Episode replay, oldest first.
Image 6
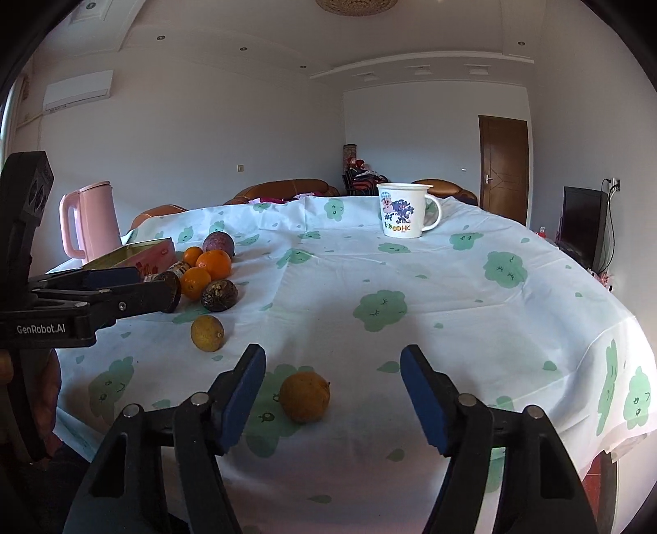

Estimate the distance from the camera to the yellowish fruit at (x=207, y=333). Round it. 16 centimetres
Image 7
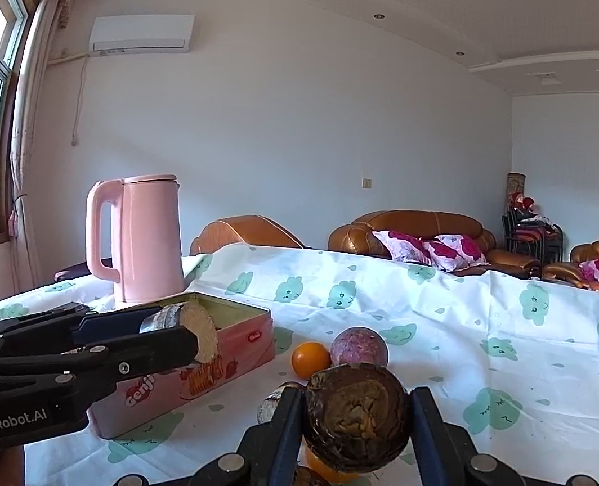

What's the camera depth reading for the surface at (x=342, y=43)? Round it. 292 centimetres
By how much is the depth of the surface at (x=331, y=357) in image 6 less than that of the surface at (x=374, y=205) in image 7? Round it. 308 centimetres
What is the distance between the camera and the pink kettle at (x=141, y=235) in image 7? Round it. 55 centimetres
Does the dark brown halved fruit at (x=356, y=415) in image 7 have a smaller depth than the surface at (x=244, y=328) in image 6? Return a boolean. True
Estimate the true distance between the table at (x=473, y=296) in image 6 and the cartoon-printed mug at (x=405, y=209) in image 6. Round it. 24 centimetres
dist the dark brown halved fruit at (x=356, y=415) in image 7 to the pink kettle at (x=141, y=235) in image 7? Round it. 55 centimetres
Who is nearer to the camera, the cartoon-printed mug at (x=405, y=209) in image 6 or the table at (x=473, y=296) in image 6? The table
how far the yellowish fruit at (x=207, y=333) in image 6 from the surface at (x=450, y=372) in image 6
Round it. 16 centimetres
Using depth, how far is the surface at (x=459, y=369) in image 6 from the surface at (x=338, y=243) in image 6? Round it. 31 centimetres
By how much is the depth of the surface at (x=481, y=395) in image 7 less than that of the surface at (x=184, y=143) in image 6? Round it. 192 centimetres
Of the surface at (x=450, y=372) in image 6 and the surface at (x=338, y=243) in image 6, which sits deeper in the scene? The surface at (x=338, y=243) in image 6
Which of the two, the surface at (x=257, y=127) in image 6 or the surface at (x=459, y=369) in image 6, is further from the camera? The surface at (x=257, y=127) in image 6
